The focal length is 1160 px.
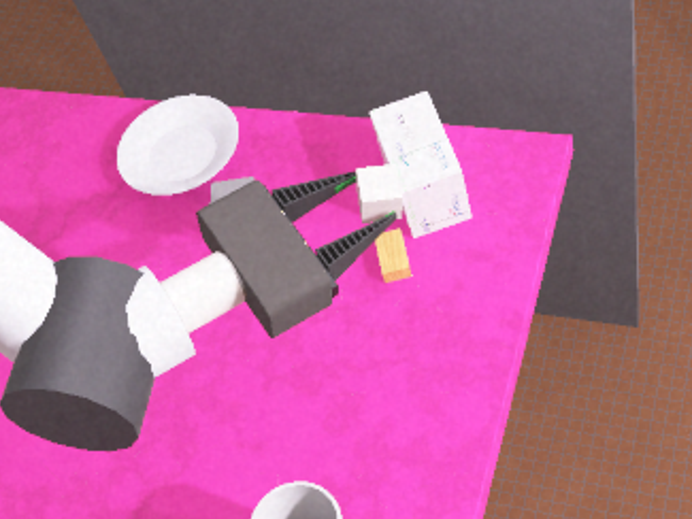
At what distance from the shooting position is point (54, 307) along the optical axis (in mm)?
856

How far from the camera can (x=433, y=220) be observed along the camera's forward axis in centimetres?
116.5

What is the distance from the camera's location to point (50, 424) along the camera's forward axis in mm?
869

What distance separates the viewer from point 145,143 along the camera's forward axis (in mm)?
1328

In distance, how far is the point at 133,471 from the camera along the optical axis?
1098mm

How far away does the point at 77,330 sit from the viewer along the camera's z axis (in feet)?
2.759

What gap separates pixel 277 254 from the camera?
2.957 feet

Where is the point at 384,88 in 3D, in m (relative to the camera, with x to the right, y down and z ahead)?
(0.056, -0.252, 1.718)

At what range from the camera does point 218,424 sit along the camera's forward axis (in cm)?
110.7

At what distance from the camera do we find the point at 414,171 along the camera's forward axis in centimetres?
113.0
